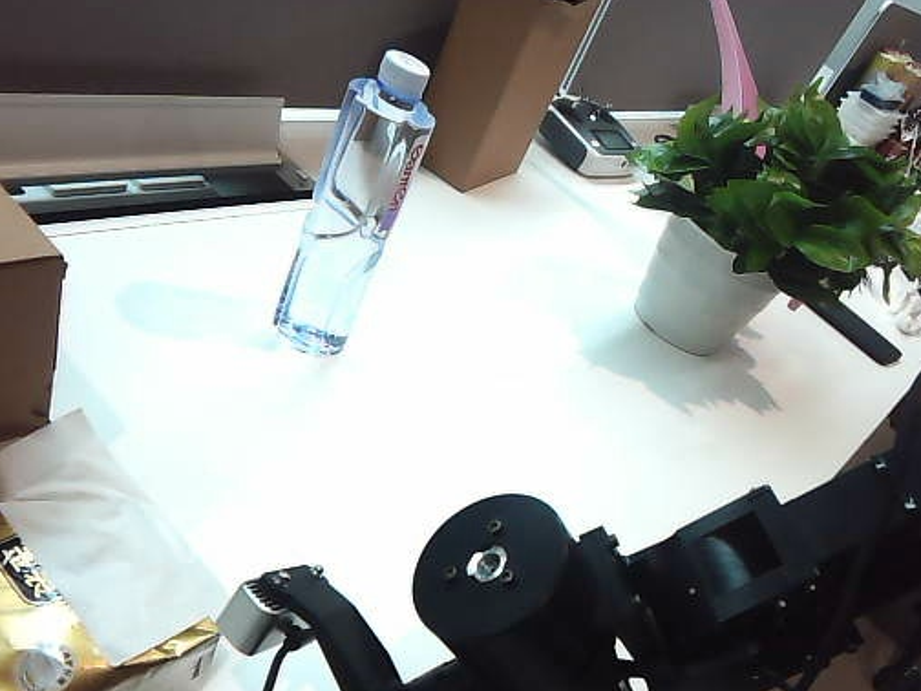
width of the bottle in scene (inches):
2.4
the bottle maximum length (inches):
9.2
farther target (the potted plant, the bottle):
potted plant
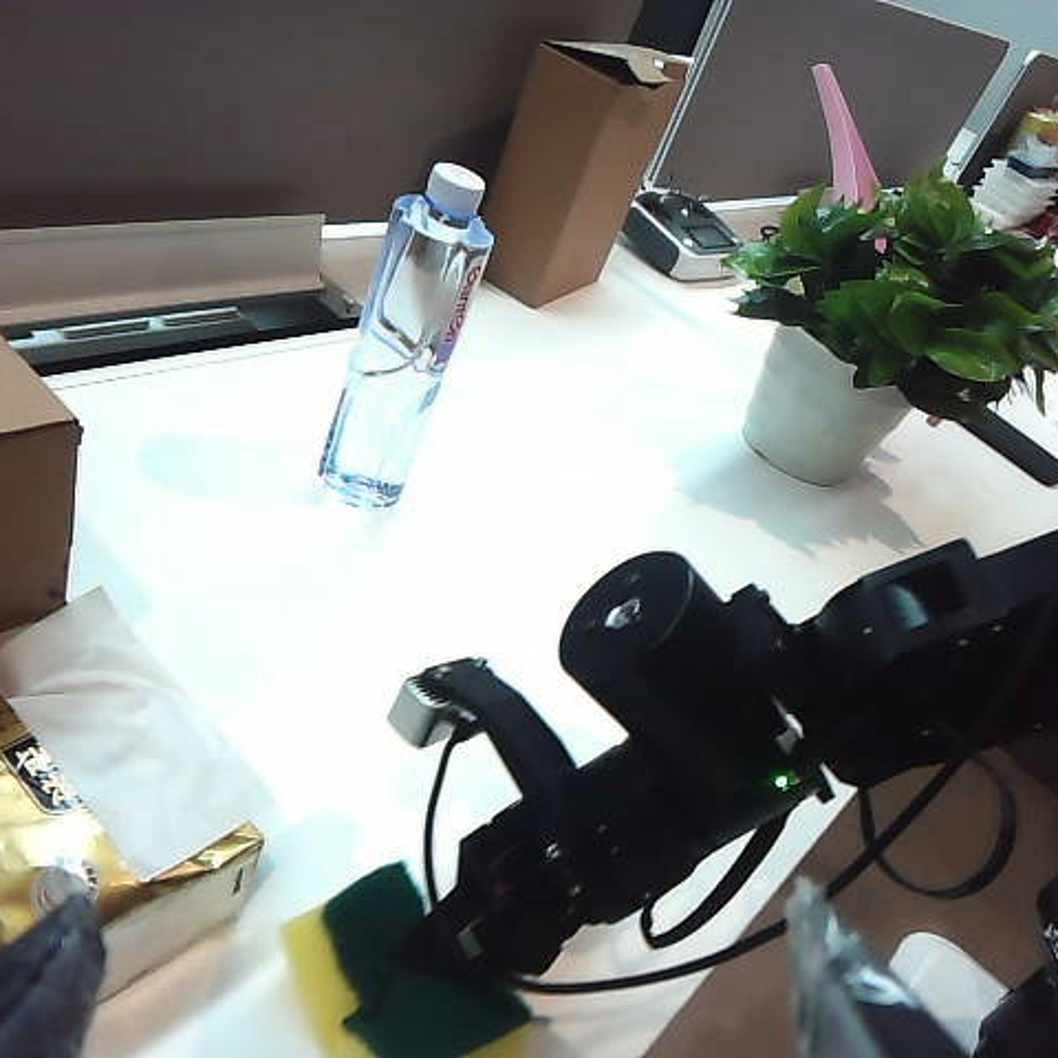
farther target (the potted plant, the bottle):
potted plant
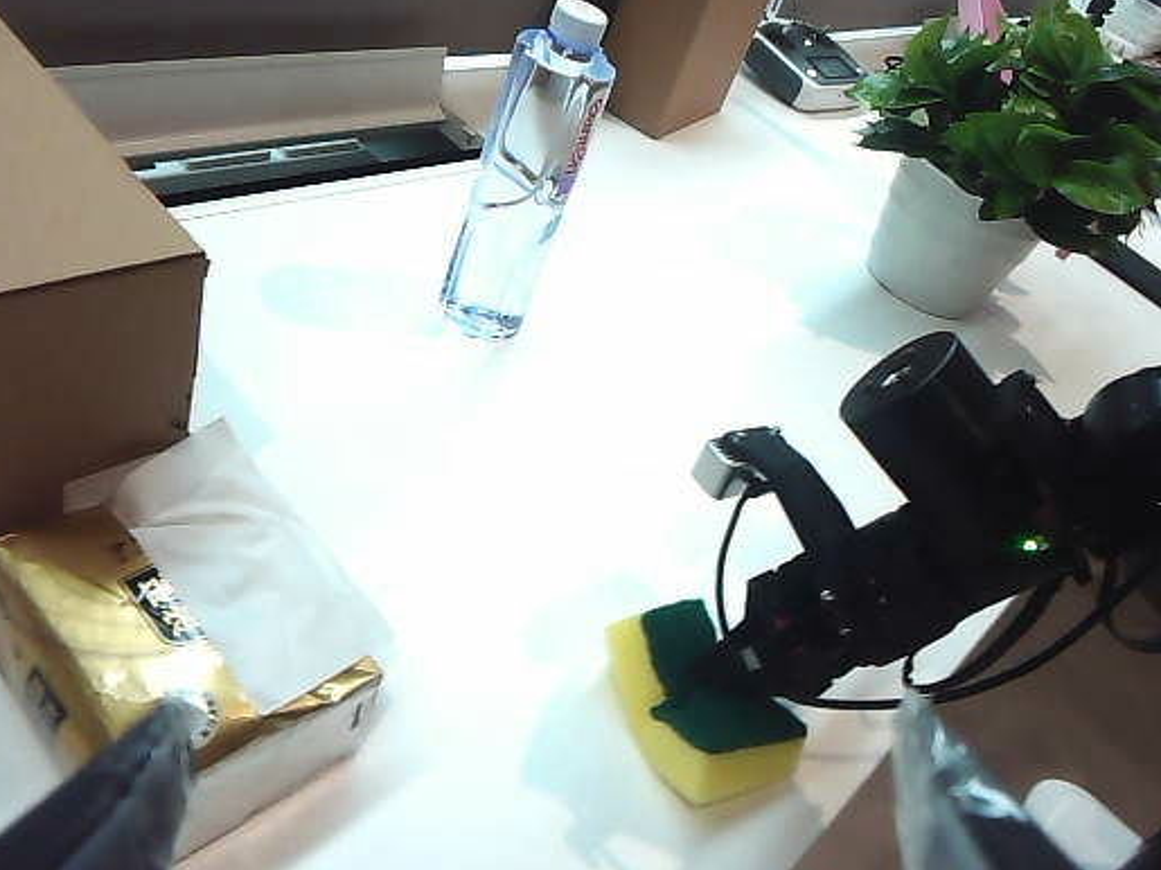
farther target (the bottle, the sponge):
bottle
